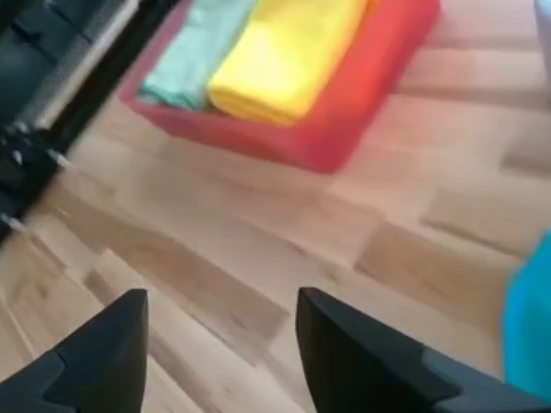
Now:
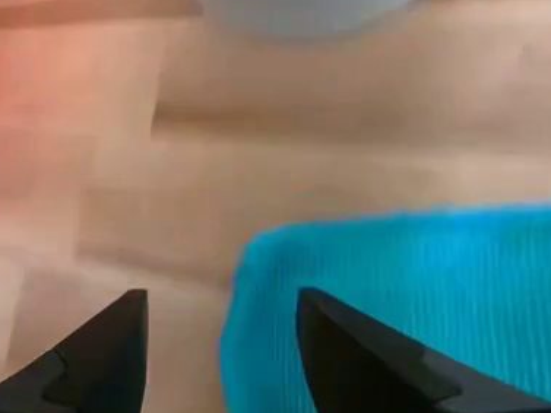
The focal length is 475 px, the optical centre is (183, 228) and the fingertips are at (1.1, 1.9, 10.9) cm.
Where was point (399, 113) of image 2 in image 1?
out of view
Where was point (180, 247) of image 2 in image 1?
[496, 232]
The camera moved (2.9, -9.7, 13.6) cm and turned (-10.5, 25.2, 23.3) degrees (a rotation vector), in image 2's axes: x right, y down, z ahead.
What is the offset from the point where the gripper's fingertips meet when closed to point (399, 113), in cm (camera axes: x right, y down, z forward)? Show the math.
Match in image 1: out of view, so can't triangulate
Estimated depth ≈ 13.5 cm
Right of the camera = (x - centre x) × depth / focal length = (399 - 183) × 13.5 / 475 = 6.1 cm
Down from the camera = (y - centre y) × depth / focal length = (113 - 228) × 13.5 / 475 = -3.3 cm
From the fingertips = (right, down, depth) - fingertips = (6.1, -3.3, 13.5) - (1.1, 1.9, 10.9) = (5.0, -5.2, 2.6) cm
Between the fingers? no
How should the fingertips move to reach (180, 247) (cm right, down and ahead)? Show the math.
Match in image 1: (496, 232)
Lens distortion: small
With the camera's turn undone = (496, 232) rotated by (10.5, -25.2, -23.3) degrees = (225, 81)
Parallax in y = 81 - 247 = -166 px
Pixels from centre = 81 - 228 = -147 px
Depth = (focal length × move down - pixels from centre × move ahead) / parallax = (475 × (-9.7) - (-147) × 13.6) / (-166) = (-4607.5 - (-1999.2)) / (-166) = -2608.3 / (-166) = 15.7 cm
Right of the camera = (x - centre x) × depth / focal length = (180 - 183) × 15.7 / 475 = -0.1 cm
Down from the camera = (y - centre y) × depth / focal length = (247 - 228) × 15.7 / 475 = 0.6 cm
From the fingertips = (right, down, depth) - fingertips = (-0.1, 0.6, 15.7) - (1.1, 1.9, 10.9) = (-1.2, -1.3, 4.8) cm
Between the fingers? no
